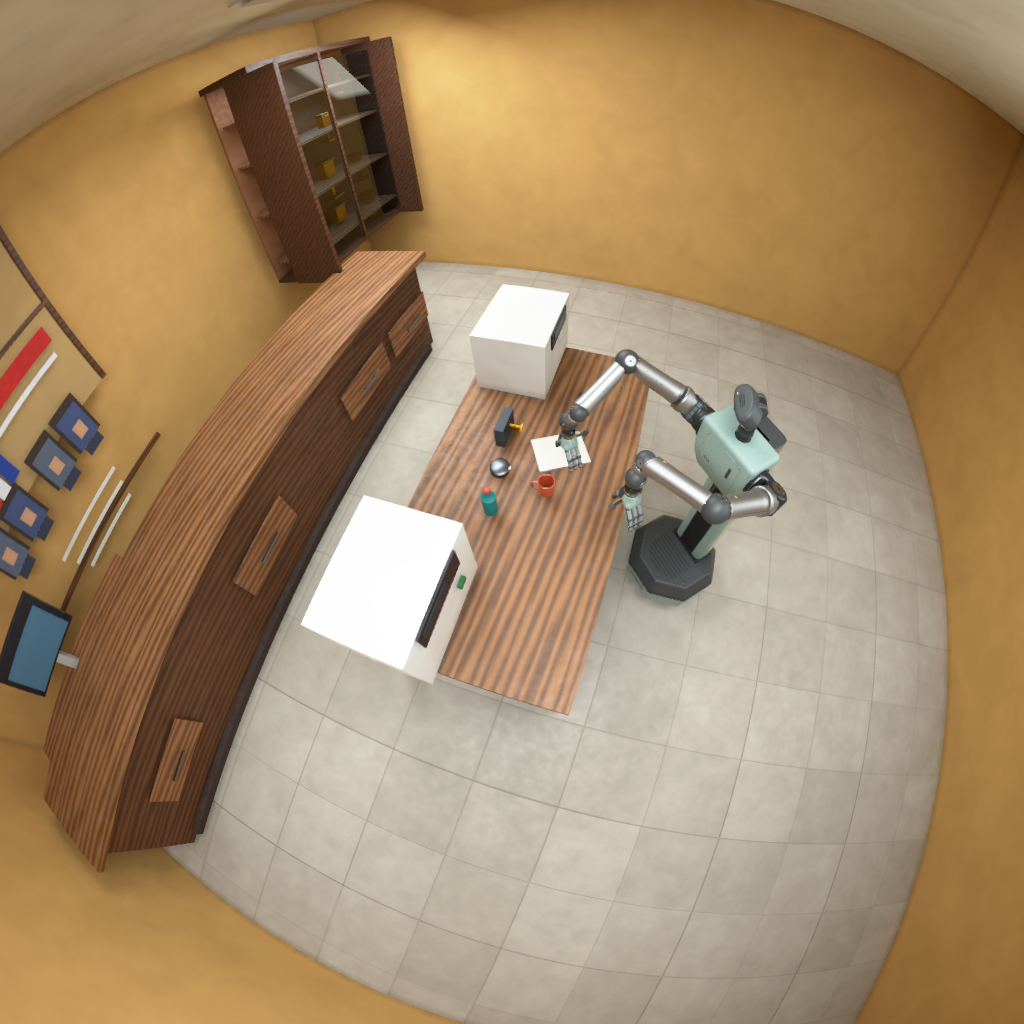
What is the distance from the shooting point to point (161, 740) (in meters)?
1.664

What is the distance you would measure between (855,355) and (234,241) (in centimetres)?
638.5

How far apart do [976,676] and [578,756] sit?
3034 mm

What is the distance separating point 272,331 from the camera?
12.011 feet

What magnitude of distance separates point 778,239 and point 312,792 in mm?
5767

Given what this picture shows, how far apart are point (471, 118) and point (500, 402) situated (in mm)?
3178

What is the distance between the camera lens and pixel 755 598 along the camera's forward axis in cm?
252.7

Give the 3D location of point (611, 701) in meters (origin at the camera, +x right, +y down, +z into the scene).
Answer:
(0.573, 1.091, 2.311)

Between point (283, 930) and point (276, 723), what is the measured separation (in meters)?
1.497

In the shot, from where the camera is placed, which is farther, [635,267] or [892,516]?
[635,267]

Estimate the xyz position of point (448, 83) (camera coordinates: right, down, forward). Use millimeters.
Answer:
(-586, -3956, 2617)

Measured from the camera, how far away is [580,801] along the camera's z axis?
2.041m

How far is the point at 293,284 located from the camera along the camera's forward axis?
3.686m

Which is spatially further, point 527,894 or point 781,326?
point 781,326

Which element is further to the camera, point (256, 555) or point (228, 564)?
point (256, 555)

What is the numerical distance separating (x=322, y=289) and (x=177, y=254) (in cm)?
132.1

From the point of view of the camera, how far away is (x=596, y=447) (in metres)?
2.181

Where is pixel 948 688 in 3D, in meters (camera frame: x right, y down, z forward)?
(3.373, 1.364, 1.956)

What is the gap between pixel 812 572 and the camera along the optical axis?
2.568 m

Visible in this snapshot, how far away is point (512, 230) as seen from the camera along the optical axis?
13.152 ft

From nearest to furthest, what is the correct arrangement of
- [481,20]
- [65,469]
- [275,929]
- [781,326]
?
[275,929]
[65,469]
[481,20]
[781,326]

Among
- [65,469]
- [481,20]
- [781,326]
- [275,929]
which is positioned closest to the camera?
[275,929]

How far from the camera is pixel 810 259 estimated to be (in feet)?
9.941
